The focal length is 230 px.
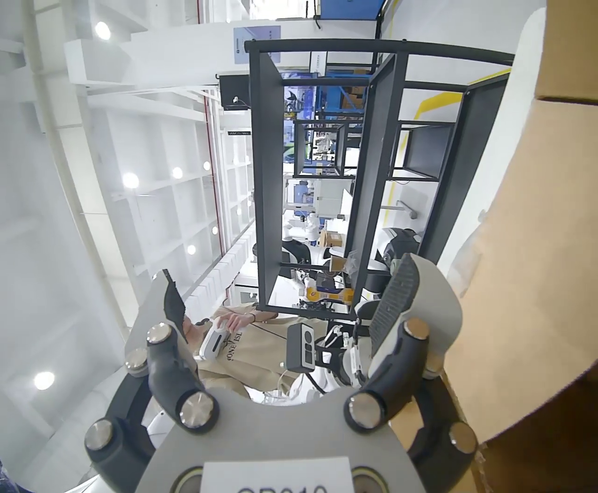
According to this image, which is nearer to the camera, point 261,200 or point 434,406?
point 434,406

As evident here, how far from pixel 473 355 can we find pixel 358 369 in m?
0.163

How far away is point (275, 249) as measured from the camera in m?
0.823

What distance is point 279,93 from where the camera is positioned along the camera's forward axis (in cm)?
69.1

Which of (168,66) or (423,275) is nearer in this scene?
(423,275)

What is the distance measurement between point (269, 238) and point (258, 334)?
0.498 m

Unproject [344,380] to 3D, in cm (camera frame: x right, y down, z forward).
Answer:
(7.6, 20.0, 34.3)

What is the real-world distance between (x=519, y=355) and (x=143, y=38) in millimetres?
4800

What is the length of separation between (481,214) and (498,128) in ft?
0.494

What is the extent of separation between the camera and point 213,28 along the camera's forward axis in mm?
2777

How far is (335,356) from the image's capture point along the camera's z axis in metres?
0.364

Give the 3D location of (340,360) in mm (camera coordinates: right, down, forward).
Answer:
(72, 177, 356)

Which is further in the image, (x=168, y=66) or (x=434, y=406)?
(x=168, y=66)

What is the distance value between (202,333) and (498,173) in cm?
114.1

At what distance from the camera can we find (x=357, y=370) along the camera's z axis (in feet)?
1.016

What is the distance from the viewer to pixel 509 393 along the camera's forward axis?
0.138 metres

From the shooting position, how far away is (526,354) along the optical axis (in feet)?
0.425

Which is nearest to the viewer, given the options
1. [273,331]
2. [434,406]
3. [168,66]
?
[434,406]

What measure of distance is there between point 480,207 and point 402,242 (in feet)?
2.667

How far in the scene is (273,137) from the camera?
0.662m

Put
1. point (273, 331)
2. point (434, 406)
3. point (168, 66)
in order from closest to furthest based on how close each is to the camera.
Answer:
point (434, 406) < point (273, 331) < point (168, 66)

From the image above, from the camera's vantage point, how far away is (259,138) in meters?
0.570

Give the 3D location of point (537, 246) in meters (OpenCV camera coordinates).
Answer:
(0.149, -0.002, 0.128)
